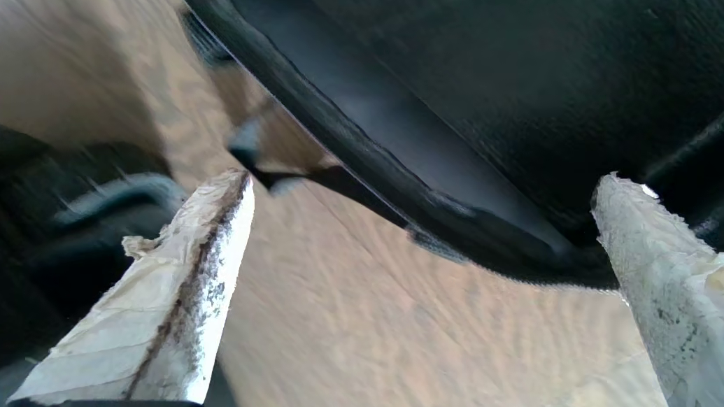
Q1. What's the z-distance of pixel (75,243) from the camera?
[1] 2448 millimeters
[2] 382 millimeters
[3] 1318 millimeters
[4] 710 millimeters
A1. 2

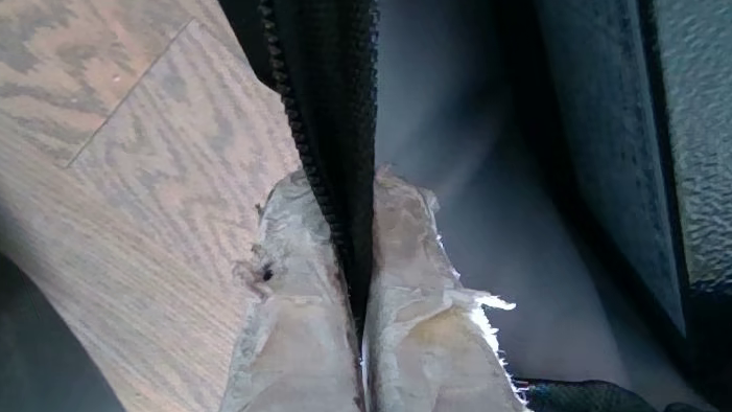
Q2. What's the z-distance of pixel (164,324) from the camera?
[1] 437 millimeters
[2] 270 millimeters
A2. 1

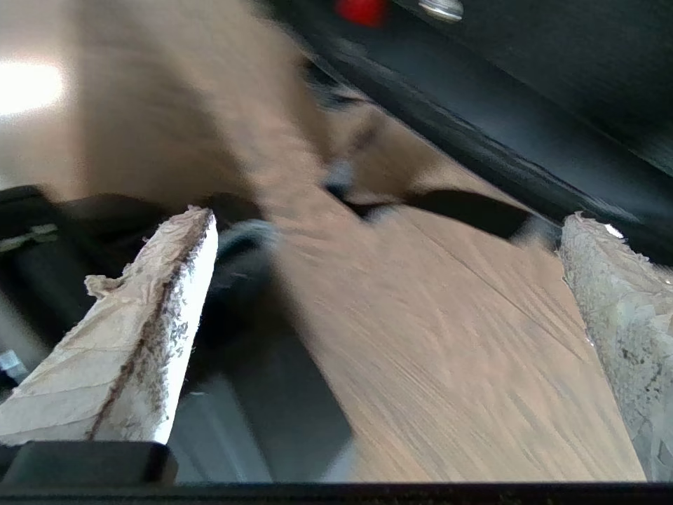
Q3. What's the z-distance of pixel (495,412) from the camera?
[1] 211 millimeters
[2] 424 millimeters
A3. 2

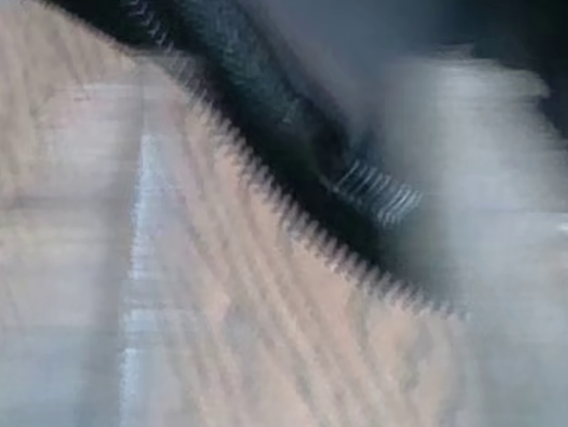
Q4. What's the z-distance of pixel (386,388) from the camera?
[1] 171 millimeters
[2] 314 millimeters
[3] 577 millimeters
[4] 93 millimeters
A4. 2

